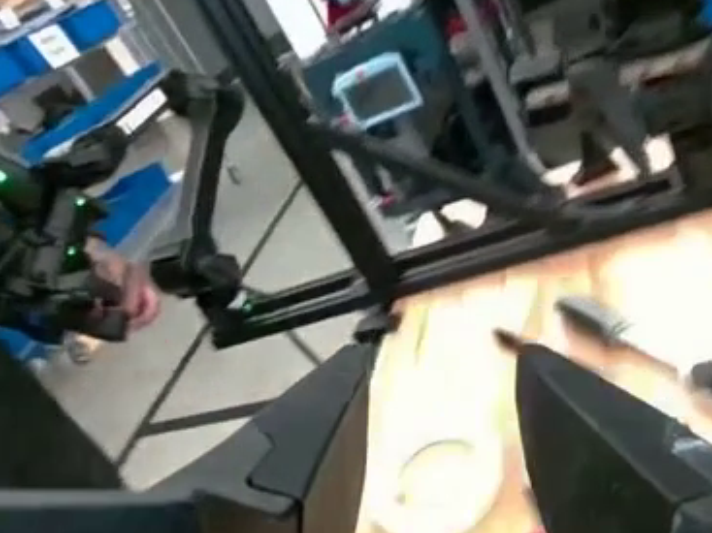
Prompt: Let me know the depth of the spot at 627,353. I need it in cm. Number only.
Response: 50.3

Prompt: How far does the camera sit from the spot at 606,440 in cm? Number only.
Response: 7.0

Prompt: So how far away from us is the spot at 4,78 in this picture in cm? Number only.
Response: 338.8

Prompt: Compute the depth of the spot at 321,471 in camera coordinates. I need it in cm. Number only.
Response: 6.3

